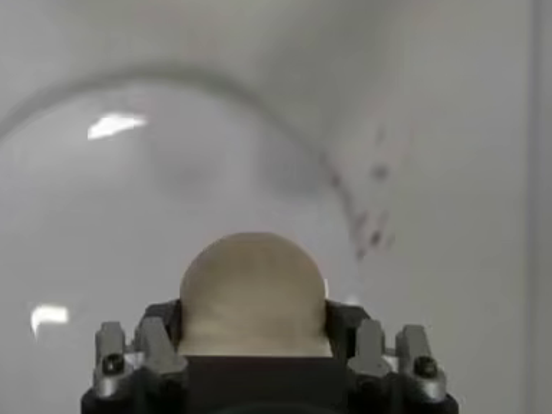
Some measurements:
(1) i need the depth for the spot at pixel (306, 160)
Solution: 356mm
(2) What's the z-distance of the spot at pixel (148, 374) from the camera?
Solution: 142mm
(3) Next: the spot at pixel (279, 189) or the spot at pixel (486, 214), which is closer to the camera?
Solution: the spot at pixel (279, 189)
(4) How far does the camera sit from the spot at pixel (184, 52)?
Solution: 351mm
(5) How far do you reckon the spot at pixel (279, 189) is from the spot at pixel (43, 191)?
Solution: 171mm
